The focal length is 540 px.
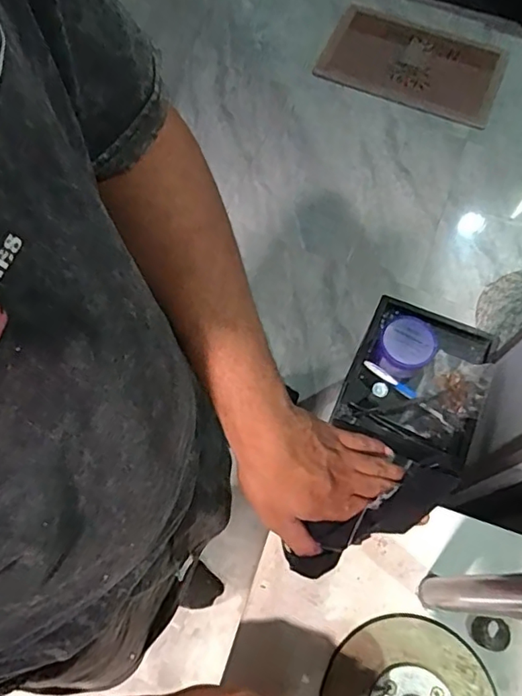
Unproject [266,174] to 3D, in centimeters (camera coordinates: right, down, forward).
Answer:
(1.7, -54.1, 166.6)

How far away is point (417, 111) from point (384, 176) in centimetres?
30.7

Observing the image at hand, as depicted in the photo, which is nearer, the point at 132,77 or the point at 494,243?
the point at 132,77

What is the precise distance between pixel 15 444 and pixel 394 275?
135.2cm

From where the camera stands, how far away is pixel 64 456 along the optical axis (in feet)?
0.791

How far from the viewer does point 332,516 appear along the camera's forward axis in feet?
1.381

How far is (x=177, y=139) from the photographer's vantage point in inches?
14.22

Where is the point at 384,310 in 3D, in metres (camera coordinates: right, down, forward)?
(0.225, -0.069, 0.974)

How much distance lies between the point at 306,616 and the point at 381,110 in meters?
1.721

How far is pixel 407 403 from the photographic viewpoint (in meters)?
0.903

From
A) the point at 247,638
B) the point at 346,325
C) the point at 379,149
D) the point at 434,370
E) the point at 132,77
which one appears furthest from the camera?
the point at 379,149

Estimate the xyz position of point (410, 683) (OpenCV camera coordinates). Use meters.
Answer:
(0.114, 0.256, 0.408)

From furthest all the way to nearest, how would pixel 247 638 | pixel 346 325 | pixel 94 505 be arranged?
pixel 346 325 → pixel 247 638 → pixel 94 505

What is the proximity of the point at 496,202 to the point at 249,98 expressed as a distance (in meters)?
0.878

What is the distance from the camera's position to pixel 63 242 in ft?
0.714

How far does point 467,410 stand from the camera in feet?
2.925

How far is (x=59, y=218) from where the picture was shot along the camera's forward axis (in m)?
0.215

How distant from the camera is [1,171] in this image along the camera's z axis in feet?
0.607

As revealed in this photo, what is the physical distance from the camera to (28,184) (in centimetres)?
19.7

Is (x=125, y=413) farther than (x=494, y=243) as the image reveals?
No

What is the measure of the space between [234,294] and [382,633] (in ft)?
0.963

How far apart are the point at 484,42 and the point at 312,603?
2.102m

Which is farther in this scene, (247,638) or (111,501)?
(247,638)
